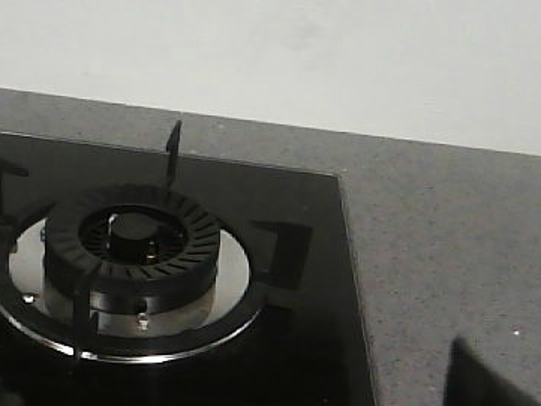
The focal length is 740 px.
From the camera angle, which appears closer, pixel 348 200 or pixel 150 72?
pixel 348 200

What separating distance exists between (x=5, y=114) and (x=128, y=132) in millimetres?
110

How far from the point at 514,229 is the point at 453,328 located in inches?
6.18

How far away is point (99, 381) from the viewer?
1.259 feet

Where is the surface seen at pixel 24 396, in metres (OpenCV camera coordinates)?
(-0.125, 0.098, 0.366)

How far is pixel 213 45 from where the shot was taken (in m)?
0.681

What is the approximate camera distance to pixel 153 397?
38.0cm

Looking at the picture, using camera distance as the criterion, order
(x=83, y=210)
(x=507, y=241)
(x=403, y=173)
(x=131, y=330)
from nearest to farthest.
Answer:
(x=131, y=330)
(x=83, y=210)
(x=507, y=241)
(x=403, y=173)

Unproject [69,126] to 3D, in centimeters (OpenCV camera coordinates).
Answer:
(-17.7, -6.8, 64.3)

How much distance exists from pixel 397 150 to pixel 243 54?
6.66 inches

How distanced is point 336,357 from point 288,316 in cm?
4.1

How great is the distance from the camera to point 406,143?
28.42 inches

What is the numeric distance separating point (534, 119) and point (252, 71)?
0.272 m

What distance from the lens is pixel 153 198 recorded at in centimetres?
48.9

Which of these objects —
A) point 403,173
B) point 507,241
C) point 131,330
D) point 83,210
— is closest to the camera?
point 131,330

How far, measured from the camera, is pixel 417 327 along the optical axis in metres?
0.477

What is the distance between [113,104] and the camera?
27.64 inches

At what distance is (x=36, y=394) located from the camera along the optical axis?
0.369 metres

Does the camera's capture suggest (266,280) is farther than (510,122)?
No

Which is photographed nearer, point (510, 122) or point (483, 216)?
point (483, 216)

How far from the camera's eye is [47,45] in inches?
26.71

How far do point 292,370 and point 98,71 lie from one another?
394mm

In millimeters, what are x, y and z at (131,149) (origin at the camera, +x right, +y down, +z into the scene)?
(-118, -46, 620)
